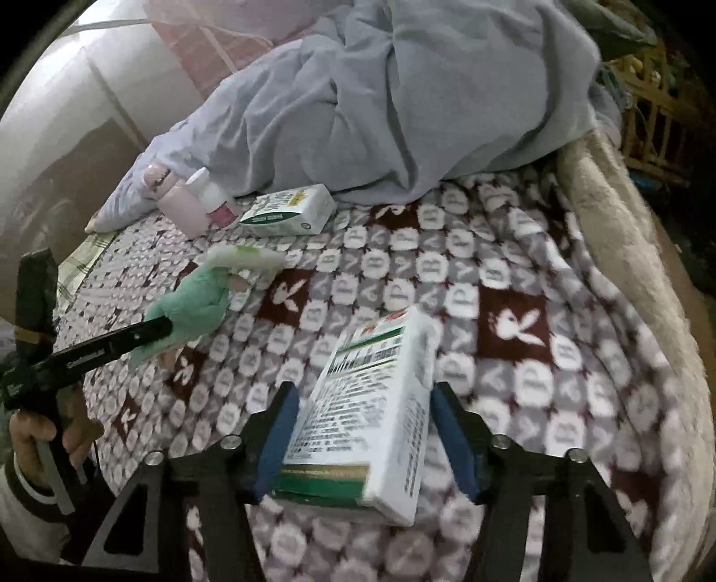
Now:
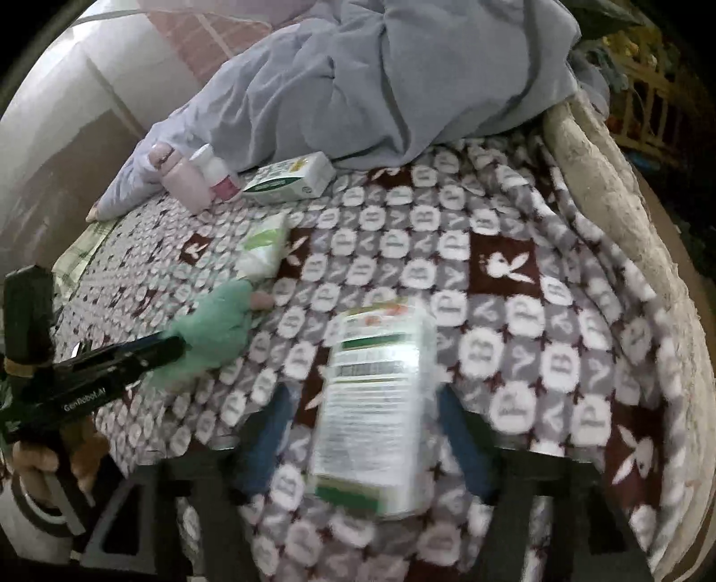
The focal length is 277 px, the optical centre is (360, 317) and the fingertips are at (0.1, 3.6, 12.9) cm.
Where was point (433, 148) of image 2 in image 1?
[441, 184]
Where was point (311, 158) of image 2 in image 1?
[310, 191]
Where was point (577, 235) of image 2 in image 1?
[591, 292]
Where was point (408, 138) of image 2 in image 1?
[415, 173]
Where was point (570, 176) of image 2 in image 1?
[585, 221]
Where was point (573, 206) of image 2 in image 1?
[589, 258]
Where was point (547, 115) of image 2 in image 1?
[562, 152]
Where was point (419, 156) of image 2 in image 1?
[426, 193]
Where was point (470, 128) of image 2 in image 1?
[481, 164]
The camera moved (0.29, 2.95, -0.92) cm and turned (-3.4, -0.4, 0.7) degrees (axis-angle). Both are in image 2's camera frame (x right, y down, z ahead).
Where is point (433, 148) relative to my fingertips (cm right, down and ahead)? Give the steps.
Match in image 1: (441, 184)
Lens distortion: too large to triangulate
Depth ≈ 23.6 cm
Right of the camera ≈ 7.5 cm
Down from the camera ≈ -17.1 cm
From the fingertips = (right, down, depth) − fingertips = (7.5, -17.1, 23.6) − (0.1, 3.6, 12.9) = (7.4, -20.7, 10.7) cm
Between the fingers? no
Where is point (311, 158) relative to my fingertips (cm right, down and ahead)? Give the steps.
Match in image 1: (310, 191)
Lens distortion: too large to triangulate
Depth ≈ 26.7 cm
Right of the camera ≈ -5.5 cm
Down from the camera ≈ -17.6 cm
From the fingertips = (right, down, depth) − fingertips = (-5.5, -17.6, 26.7) − (0.1, 3.6, 12.9) = (-5.6, -21.2, 13.8) cm
Between the fingers? no
